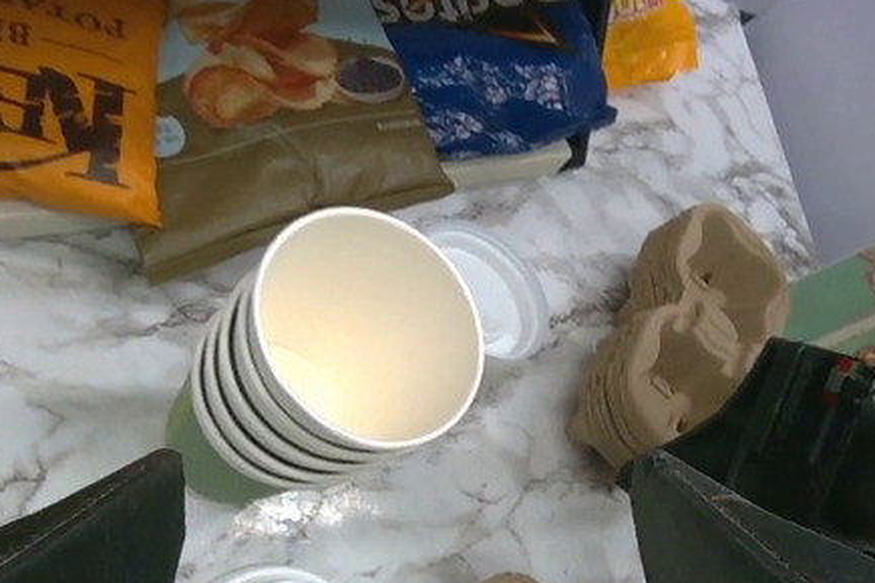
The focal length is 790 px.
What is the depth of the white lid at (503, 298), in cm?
47.6
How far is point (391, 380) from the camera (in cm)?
32.6
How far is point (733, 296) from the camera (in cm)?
58.1
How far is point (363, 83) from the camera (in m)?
0.451
